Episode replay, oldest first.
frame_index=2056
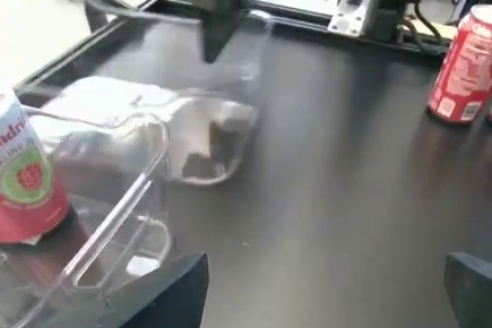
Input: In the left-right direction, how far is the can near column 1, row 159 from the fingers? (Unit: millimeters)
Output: left 201
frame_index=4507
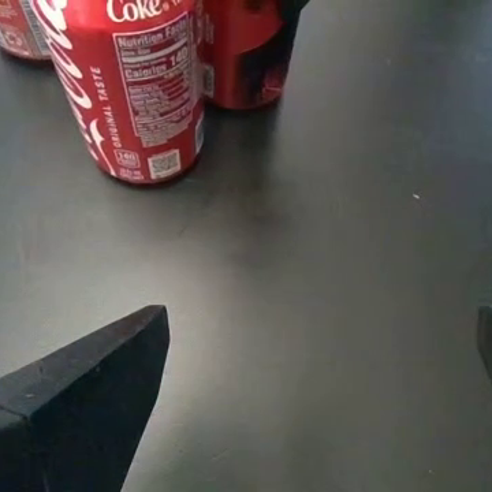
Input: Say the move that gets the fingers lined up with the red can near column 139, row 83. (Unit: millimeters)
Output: left 70, up 59
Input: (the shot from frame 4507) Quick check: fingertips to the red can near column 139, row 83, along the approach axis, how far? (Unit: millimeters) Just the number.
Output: 95
